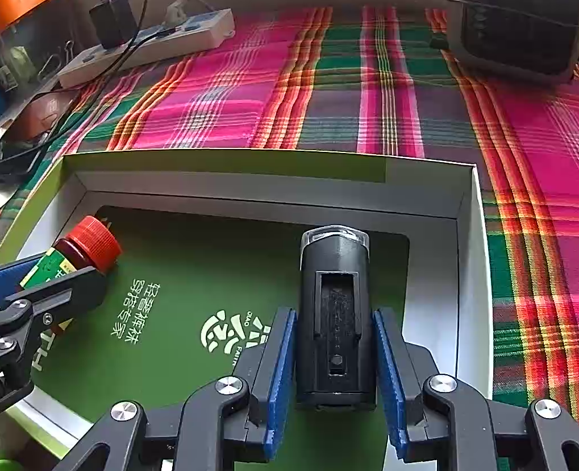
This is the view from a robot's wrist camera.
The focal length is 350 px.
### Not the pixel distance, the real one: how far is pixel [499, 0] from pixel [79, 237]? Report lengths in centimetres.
approximately 31.1 centimetres

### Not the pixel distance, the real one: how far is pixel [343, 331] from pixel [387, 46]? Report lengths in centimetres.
approximately 27.9 centimetres

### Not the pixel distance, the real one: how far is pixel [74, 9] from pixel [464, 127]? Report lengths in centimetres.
approximately 68.1 centimetres

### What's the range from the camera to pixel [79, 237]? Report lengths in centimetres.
approximately 14.9 centimetres

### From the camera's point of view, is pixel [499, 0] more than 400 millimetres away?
no

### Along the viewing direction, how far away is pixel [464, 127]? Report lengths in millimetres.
approximately 197 millimetres

